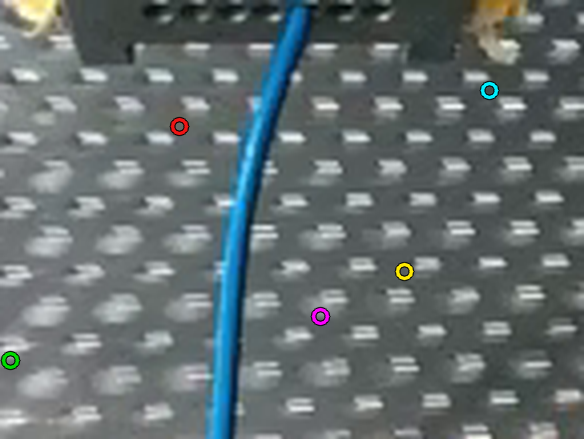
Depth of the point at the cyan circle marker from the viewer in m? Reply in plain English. Approximately 0.380 meters.
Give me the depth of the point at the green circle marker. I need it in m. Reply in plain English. 0.338 meters from the camera.
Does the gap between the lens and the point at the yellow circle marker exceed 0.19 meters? Yep
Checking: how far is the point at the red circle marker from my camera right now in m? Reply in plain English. That's 0.363 meters.
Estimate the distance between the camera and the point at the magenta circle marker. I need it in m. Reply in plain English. 0.354 meters from the camera.
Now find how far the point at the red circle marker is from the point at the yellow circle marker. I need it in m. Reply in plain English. Close to 0.080 meters.
